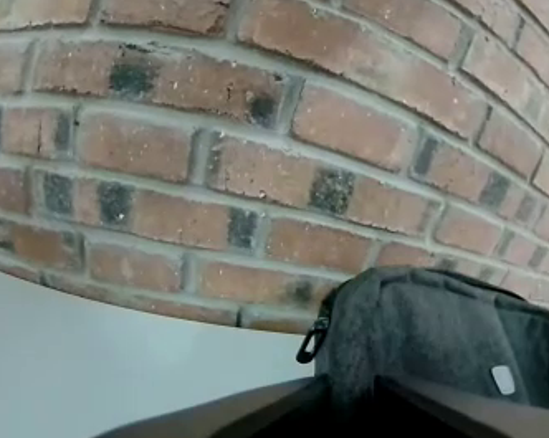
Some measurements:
depth reading for the spot at 381,212 = 9.2 inches
the spot at 169,161 distance from viewpoint = 8.6 inches
the spot at 230,161 camera range = 8.6 inches
the spot at 529,270/the spot at 184,161 farther from lens = the spot at 529,270
viewer distance to the spot at 281,199 = 9.1 inches
depth to the spot at 134,225 = 9.4 inches
measured distance the spot at 184,161 to the spot at 381,212 = 7.4 inches
